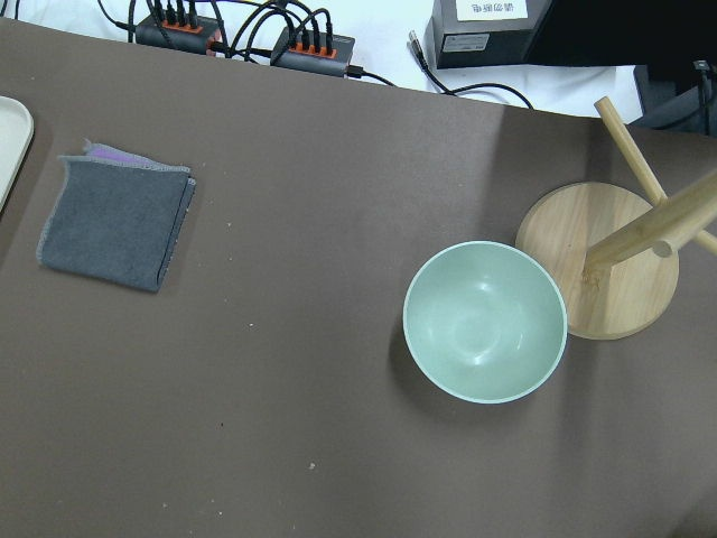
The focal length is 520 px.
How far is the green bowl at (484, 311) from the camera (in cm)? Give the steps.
Physical size: about 13.3 cm
Opposite edges: (403, 322), (566, 322)
Apparent size = 566 - 403 = 163 px
Distance from the camera = focal length * physical size / apparent size = 520 * 13.3 / 163 = 42.4 cm
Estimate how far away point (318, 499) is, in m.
0.449
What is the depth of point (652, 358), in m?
0.470
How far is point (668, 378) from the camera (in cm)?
46.5
